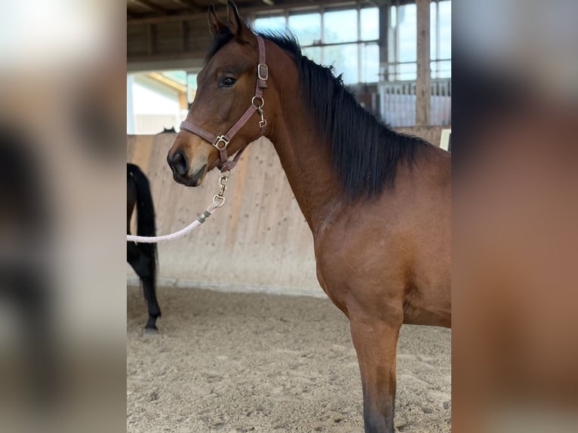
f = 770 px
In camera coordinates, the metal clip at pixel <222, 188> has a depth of 2.52m.
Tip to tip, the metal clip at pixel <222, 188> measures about 0.13m.
